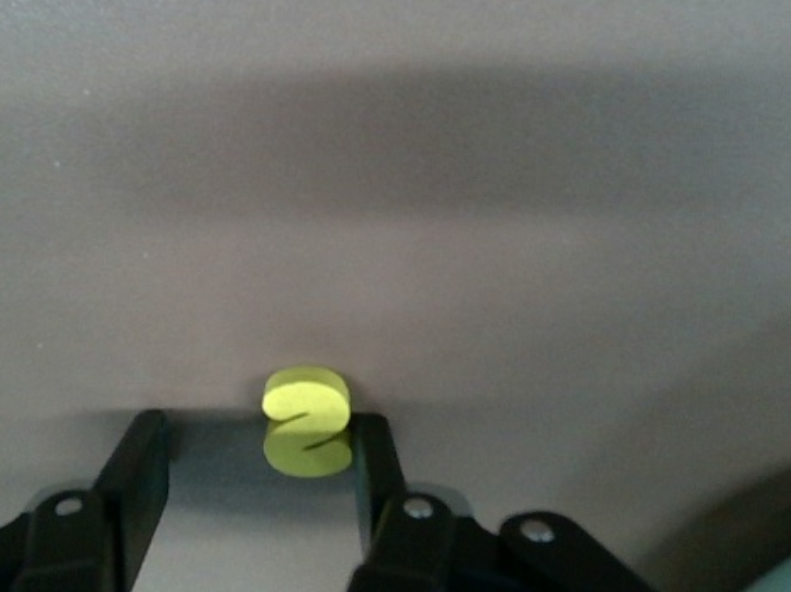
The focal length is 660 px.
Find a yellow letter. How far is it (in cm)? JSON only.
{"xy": [307, 398], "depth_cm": 14.6}
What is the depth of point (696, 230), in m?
0.140
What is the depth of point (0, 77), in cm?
13.4
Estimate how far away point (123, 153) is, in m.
0.138
